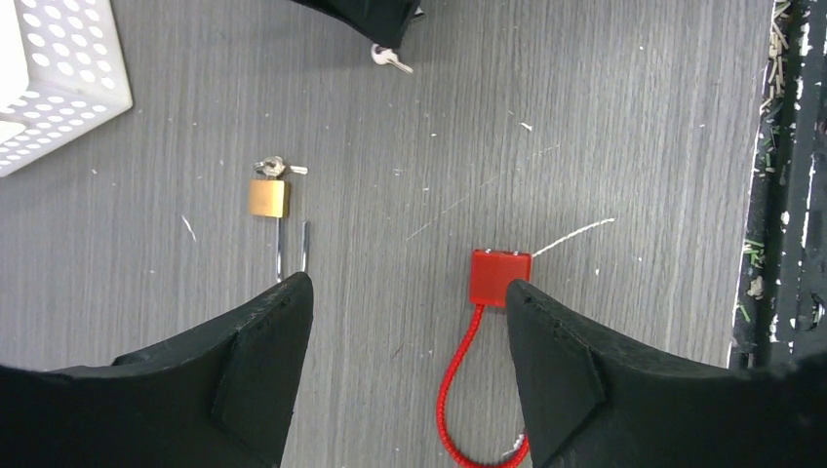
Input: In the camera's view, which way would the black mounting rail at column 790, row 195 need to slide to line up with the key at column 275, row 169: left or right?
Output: left
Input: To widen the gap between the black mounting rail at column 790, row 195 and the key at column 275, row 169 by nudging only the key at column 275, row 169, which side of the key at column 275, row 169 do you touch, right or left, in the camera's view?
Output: right
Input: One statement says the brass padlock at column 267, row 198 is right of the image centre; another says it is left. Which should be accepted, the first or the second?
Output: the second
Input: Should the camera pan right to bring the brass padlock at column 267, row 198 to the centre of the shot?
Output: no
